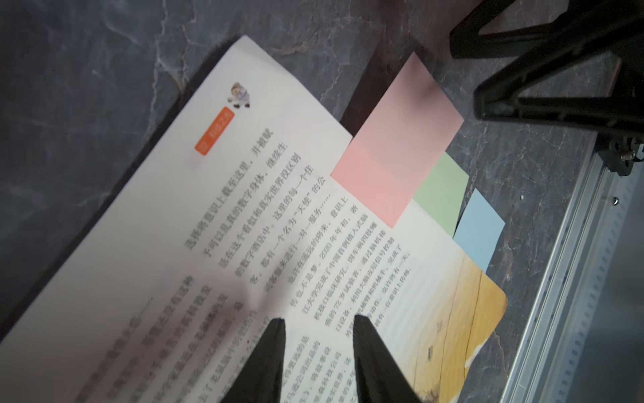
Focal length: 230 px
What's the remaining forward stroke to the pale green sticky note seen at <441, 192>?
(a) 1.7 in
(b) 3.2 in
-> b
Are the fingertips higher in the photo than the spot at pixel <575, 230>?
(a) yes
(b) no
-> b
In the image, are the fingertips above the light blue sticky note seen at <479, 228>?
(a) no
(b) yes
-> a
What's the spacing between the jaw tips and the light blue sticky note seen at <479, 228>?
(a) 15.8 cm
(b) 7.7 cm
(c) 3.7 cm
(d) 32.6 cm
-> a
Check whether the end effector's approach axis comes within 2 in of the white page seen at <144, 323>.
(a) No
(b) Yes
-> a
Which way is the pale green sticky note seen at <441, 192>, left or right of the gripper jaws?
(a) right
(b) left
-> a
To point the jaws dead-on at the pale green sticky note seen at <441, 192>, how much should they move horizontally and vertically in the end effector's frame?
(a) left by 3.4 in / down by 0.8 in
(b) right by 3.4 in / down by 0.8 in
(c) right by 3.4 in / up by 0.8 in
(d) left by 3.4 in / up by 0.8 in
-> c
